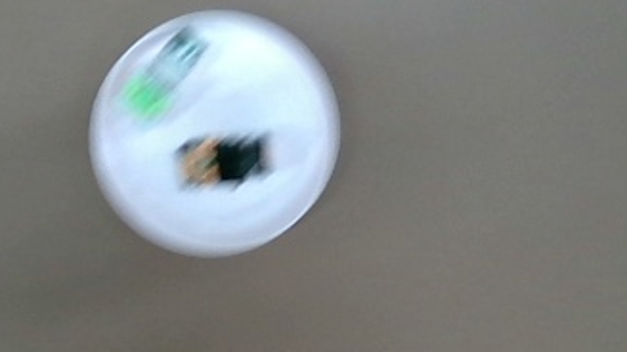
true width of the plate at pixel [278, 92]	20 centimeters
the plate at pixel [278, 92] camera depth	57 centimeters
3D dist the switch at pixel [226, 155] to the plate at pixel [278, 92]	6 centimeters
